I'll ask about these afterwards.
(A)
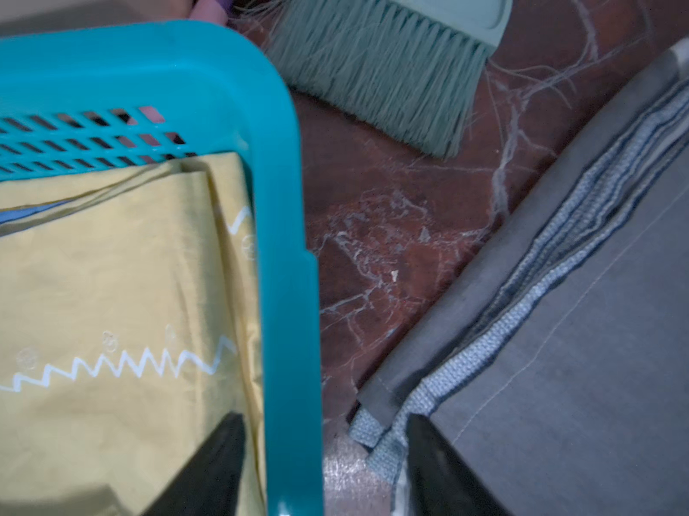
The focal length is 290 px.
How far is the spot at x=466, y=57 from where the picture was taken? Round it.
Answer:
18 cm
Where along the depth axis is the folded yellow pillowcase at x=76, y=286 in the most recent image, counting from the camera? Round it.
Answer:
14 cm
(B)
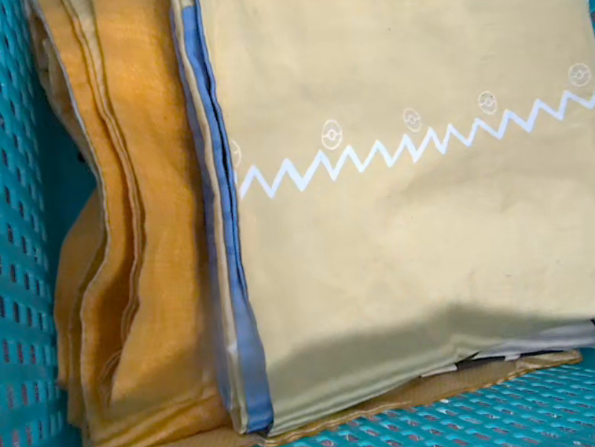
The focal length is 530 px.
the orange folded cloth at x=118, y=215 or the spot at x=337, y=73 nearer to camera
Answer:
the orange folded cloth at x=118, y=215
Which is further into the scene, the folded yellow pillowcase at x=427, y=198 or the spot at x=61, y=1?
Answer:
the folded yellow pillowcase at x=427, y=198
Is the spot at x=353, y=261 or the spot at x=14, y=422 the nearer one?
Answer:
the spot at x=14, y=422
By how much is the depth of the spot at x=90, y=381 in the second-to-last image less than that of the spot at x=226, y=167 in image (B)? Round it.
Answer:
6 cm
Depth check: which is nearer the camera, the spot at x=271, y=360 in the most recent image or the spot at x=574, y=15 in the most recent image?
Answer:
the spot at x=271, y=360 in the most recent image
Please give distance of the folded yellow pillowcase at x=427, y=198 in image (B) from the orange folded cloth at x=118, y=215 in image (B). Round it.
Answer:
14 cm
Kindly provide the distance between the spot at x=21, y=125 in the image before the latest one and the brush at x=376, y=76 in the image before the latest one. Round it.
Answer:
17 cm
